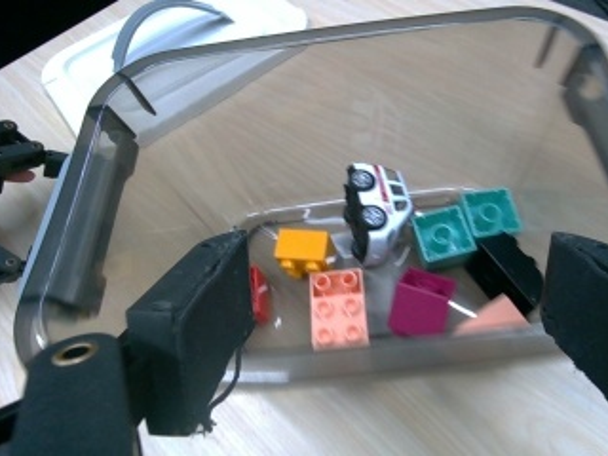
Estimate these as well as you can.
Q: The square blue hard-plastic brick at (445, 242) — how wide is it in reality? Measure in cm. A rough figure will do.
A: 3
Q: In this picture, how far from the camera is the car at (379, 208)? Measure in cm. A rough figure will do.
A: 25
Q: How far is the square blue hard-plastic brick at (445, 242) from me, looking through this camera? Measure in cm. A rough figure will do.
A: 26
